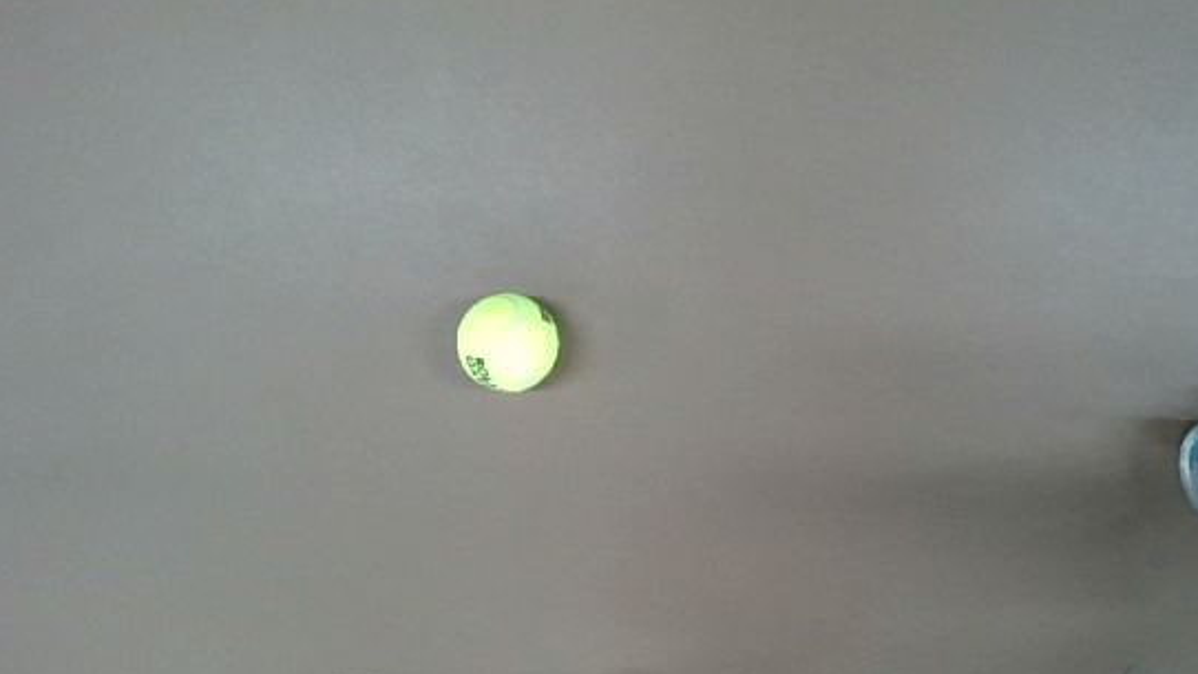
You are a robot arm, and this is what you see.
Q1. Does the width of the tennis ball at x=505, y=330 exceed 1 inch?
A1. yes

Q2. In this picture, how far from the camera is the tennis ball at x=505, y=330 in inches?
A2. 22.3 inches

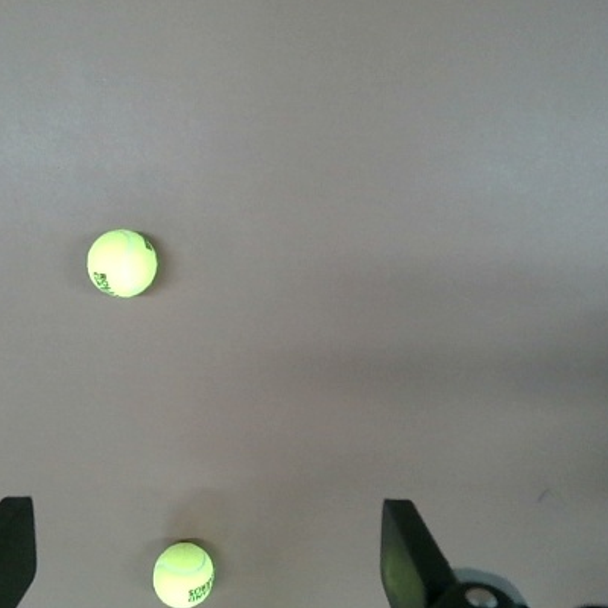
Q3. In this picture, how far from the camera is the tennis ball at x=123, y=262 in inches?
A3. 22.4 inches

